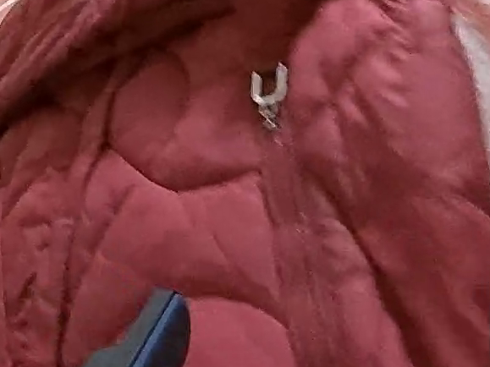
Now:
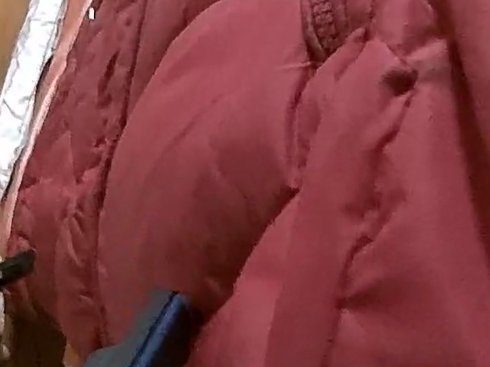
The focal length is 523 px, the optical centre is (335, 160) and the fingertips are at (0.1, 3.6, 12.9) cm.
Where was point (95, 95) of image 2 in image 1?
[1, 308]
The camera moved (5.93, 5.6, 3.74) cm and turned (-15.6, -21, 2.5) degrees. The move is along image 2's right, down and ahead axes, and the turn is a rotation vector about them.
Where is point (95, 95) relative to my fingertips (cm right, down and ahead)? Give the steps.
Match in image 1: (1, 308)
Lens distortion: too large to triangulate
Estimated depth ≈ 30.8 cm
Right of the camera ≈ -15.4 cm
Down from the camera ≈ -4.1 cm
From the fingertips = (right, down, depth) − fingertips = (-15.4, -4.1, 30.8) − (0.1, 3.6, 12.9) = (-15.5, -7.7, 17.9) cm
Would the fingertips close on that exact spot? no
